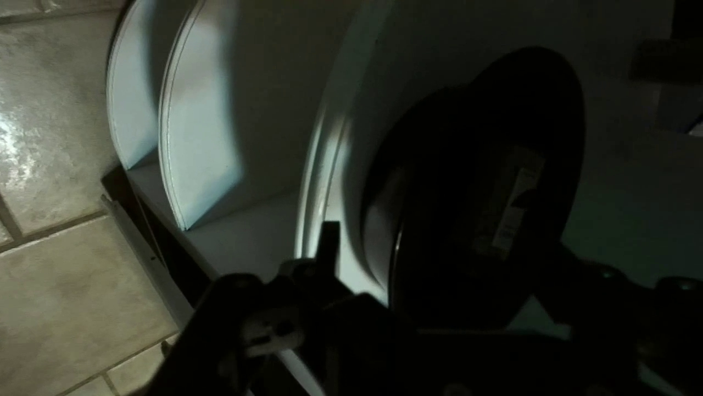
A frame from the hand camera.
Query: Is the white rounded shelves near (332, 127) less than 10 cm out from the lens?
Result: No.
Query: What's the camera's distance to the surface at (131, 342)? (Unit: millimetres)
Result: About 789 mm.
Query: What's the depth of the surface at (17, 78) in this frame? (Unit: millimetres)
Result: About 572 mm.
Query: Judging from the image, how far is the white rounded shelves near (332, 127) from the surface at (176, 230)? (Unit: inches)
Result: About 13.4 in.
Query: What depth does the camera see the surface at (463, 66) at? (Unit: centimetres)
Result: About 25.0 cm.
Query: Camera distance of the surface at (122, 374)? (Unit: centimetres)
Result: About 79.5 cm.
